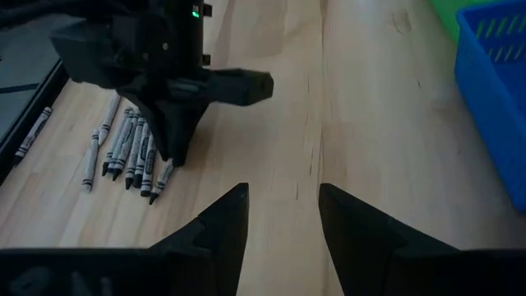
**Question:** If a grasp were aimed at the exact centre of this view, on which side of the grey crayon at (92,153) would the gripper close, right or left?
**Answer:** right

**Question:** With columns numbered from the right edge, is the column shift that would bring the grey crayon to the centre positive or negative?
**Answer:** negative

